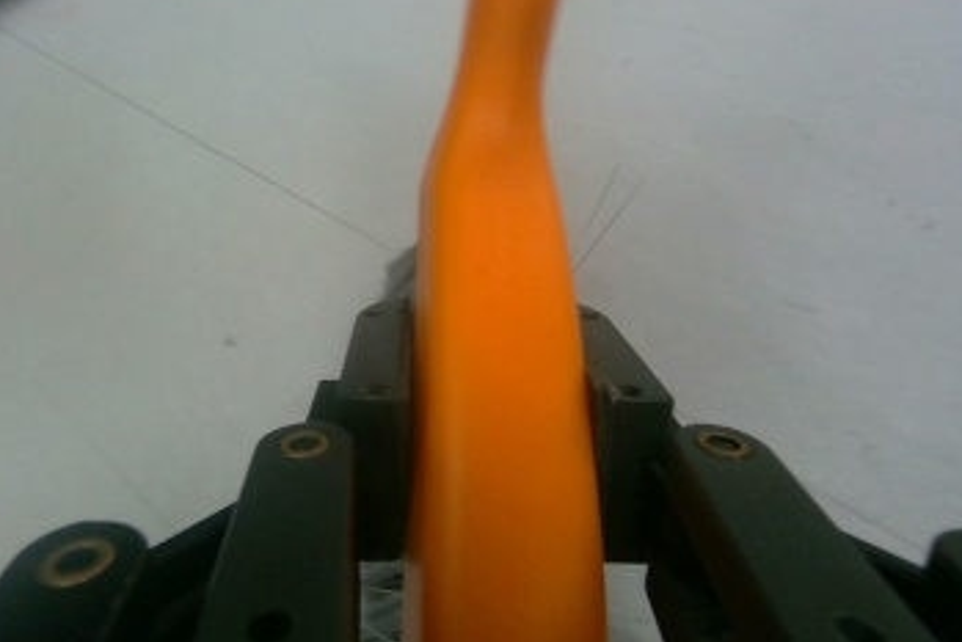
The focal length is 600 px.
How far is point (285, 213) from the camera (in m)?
0.18
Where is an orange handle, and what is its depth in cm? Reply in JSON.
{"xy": [503, 571], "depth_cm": 6.9}
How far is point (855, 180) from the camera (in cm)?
14.9
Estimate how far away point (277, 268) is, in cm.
17.6
